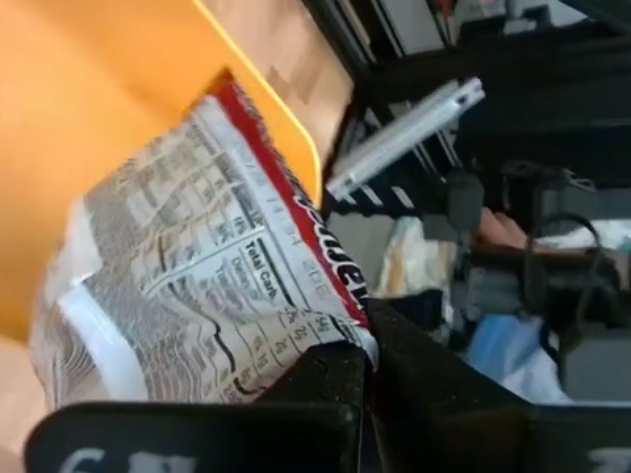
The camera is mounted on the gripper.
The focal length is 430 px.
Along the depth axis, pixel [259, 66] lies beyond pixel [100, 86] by 96 millimetres.
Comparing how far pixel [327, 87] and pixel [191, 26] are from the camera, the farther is pixel [327, 87].
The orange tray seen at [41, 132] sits 190 millimetres from the camera.
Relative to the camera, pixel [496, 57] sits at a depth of 337 millimetres.
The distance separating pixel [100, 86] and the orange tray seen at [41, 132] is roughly 36 millimetres.
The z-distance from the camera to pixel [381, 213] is 606 millimetres.
